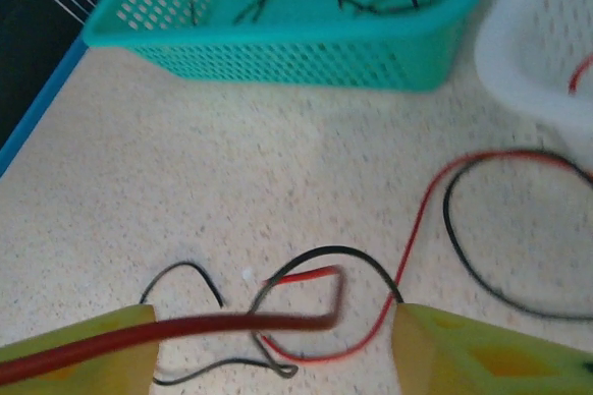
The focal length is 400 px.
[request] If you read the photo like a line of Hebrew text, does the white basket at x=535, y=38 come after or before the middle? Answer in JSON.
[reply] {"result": "before"}
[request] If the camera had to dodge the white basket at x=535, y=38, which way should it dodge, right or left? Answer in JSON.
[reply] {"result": "left"}
